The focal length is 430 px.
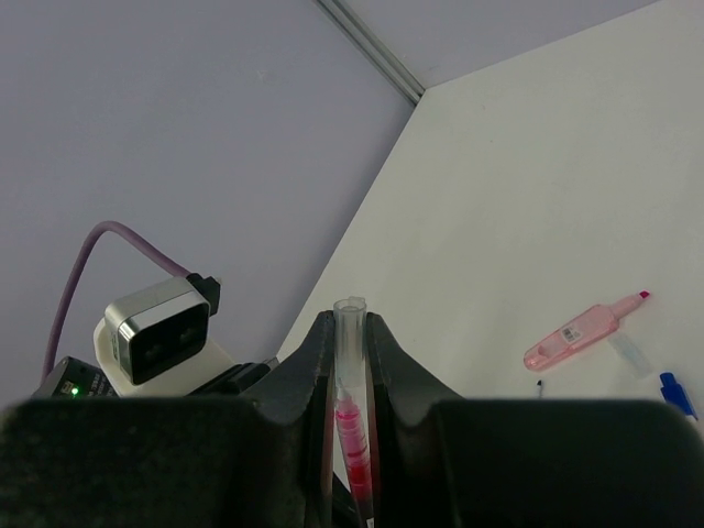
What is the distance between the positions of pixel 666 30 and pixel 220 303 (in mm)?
720

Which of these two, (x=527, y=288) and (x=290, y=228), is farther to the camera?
(x=290, y=228)

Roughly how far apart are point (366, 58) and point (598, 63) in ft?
1.439

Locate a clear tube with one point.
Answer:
[351,310]

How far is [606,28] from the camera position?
576 millimetres

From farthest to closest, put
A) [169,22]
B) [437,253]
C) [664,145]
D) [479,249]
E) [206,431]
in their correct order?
[169,22] > [437,253] > [479,249] > [664,145] > [206,431]

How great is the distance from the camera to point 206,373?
233 millimetres

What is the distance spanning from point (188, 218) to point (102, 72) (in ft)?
0.775

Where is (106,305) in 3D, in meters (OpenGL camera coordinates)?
(-0.375, -0.055, -0.641)

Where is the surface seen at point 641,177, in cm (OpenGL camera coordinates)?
(27.9, 8.9, -41.7)

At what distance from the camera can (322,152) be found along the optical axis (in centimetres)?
80.9

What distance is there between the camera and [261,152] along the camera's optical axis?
0.746 metres

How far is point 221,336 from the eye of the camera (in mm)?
740

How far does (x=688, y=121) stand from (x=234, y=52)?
636mm

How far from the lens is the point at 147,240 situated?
2.177ft

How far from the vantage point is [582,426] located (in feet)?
0.108

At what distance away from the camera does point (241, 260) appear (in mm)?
746

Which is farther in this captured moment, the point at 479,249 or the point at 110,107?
the point at 110,107
